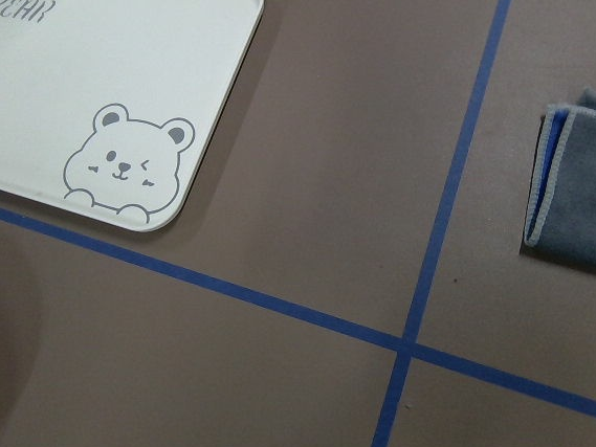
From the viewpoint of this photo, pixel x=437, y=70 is 0.409 m away.
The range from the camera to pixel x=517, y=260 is 0.350 m.
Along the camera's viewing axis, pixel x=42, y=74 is 0.482 m out.
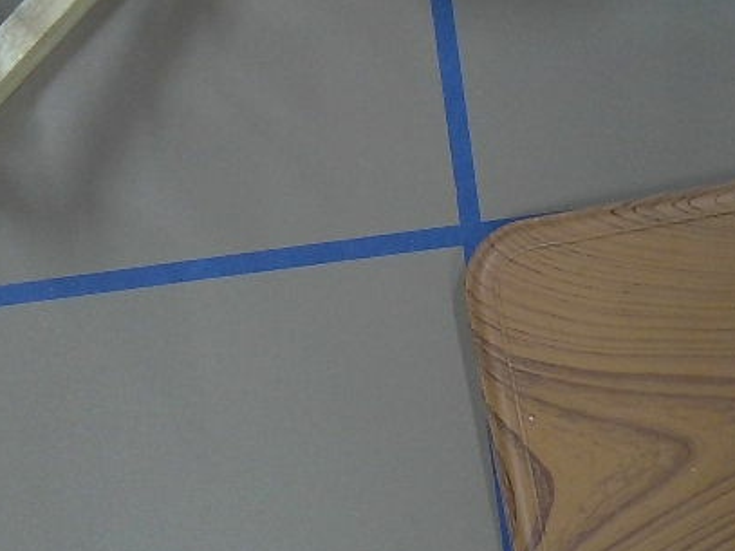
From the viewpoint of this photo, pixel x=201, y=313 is 0.405 m away.
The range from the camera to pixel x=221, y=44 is 0.409 m.
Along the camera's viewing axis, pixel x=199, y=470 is 0.401 m out.
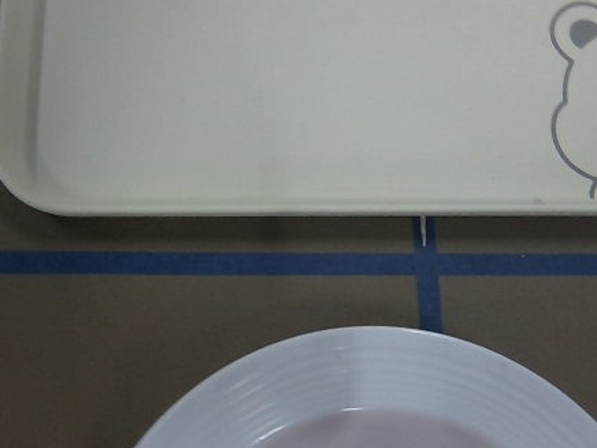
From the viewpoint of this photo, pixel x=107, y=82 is 0.299 m away.
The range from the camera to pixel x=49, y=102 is 0.295 m.
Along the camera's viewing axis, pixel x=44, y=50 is 0.302 m out.
